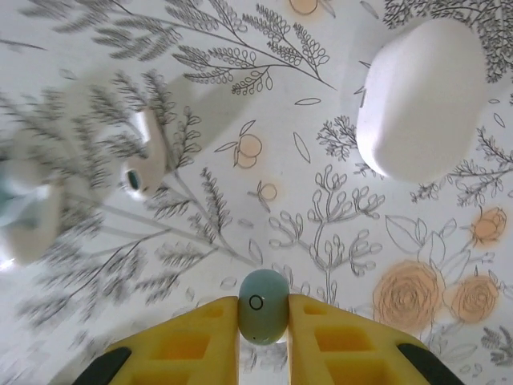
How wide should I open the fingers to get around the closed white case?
1.7 in
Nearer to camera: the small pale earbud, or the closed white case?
The small pale earbud
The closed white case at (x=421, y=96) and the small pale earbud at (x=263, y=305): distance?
3.5 in
